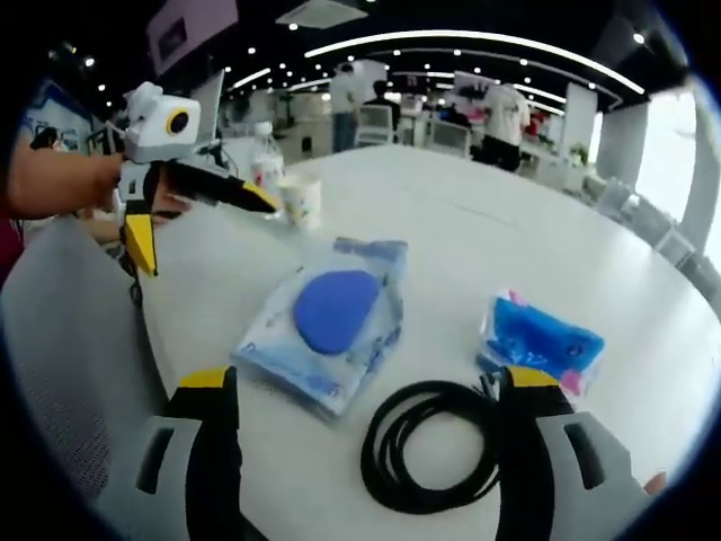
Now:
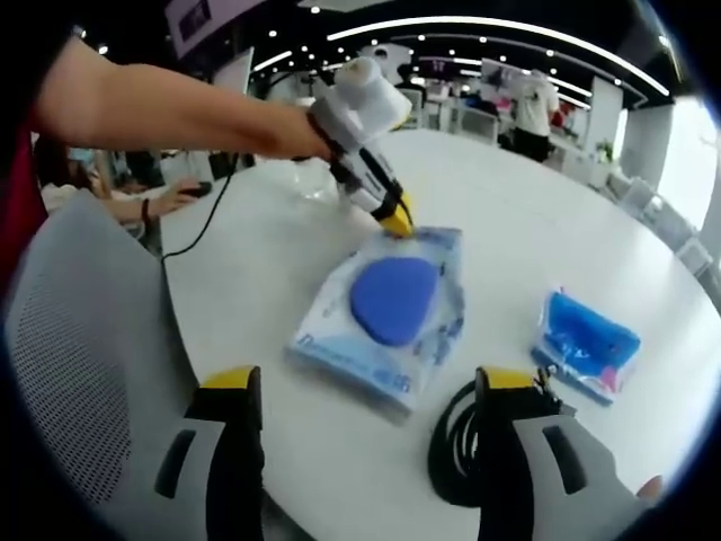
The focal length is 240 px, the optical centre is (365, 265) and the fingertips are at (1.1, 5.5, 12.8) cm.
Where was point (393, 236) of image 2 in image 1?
[339, 250]
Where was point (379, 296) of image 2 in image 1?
[319, 308]
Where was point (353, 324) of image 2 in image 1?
[293, 333]
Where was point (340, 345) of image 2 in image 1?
[279, 353]
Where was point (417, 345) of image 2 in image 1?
[350, 354]
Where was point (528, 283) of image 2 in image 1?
[479, 291]
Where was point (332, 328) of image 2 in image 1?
[274, 337]
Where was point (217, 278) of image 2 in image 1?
[181, 294]
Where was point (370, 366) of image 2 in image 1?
[304, 372]
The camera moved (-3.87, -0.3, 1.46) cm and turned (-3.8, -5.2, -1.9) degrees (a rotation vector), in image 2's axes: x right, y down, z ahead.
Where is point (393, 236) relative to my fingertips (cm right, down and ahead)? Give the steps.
In image 1: (339, 250)
Lens distortion: small
Without the rotation = (339, 250) rotated by (3.8, 5.2, 1.9) degrees = (362, 234)
Disparity in x = 362 - 393 = -31 px
Pixels from centre = 362 - 365 = -3 px
Depth = (focal length * move right - pixels from centre * move ahead) / disparity = (240 * (-3.87) - (-3) * 1.46) / (-31) = (-928.8 - (-4.38)) / (-31) = -924.42 / (-31) = 29.8 cm
Right of the camera ~ 3.6 cm
Down from the camera ~ -3.7 cm
From the fingertips = (right, down, depth) - fingertips = (3.6, -3.7, 29.8) - (1.1, 5.5, 12.8) = (2.5, -9.2, 17.0) cm
Would closing now pinch that exact spot? no
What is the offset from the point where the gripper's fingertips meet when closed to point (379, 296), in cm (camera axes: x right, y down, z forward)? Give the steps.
In image 1: (319, 308)
Lens distortion: small
Without the rotation = (319, 308) rotated by (3.8, 5.2, 1.9) degrees = (340, 290)
Disparity in x = 340 - 379 = -39 px
Pixels from centre = 340 - 365 = -25 px
Depth = (focal length * move right - pixels from centre * move ahead) / disparity = (240 * (-3.87) - (-25) * 1.46) / (-39) = (-928.8 - (-36.5)) / (-39) = -892.3 / (-39) = 22.9 cm
Right of the camera = (x - centre x) * depth / focal length = (379 - 365) * 22.9 / 240 = 1.3 cm
Down from the camera = (y - centre y) * depth / focal length = (296 - 265) * 22.9 / 240 = 3.0 cm
From the fingertips = (right, down, depth) - fingertips = (1.3, 3.0, 22.9) - (1.1, 5.5, 12.8) = (0.2, -2.5, 10.1) cm
Would closing now pinch that exact spot? no
